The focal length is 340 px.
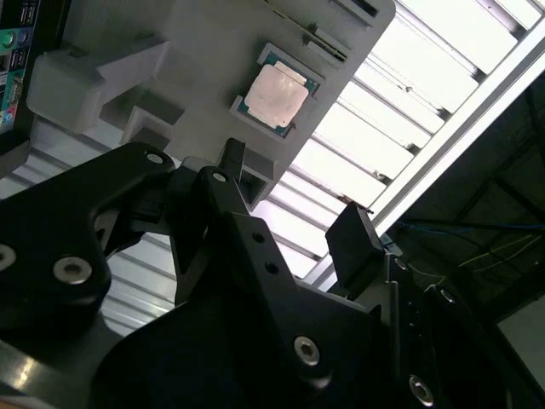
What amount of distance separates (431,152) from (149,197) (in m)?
0.29

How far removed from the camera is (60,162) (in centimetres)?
33.0

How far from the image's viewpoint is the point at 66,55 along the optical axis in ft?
0.52

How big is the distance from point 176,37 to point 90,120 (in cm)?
13.5

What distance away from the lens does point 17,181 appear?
341mm

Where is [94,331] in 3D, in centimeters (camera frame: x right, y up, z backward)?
(-3.2, -2.4, -6.1)

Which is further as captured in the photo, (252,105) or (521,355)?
(521,355)

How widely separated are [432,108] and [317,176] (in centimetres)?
12.1

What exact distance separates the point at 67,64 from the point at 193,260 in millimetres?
121

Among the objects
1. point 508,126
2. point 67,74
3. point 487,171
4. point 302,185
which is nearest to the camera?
point 67,74

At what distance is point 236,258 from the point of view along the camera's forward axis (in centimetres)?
7.9

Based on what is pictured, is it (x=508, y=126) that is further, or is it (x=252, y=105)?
(x=508, y=126)

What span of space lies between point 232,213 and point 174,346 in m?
0.04

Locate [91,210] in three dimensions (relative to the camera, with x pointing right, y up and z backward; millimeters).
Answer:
(-40, -2, -74)

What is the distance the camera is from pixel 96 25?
0.26m

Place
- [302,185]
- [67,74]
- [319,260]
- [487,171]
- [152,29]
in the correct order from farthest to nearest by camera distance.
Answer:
1. [487,171]
2. [319,260]
3. [302,185]
4. [152,29]
5. [67,74]

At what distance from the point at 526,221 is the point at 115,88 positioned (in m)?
1.57

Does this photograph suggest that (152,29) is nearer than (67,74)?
No

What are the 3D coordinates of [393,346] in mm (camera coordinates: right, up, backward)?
(28, -33, -76)

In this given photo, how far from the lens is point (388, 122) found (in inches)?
12.14

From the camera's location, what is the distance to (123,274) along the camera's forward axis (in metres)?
0.41

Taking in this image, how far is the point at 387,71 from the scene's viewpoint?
0.28m

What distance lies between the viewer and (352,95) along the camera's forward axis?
11.64 inches
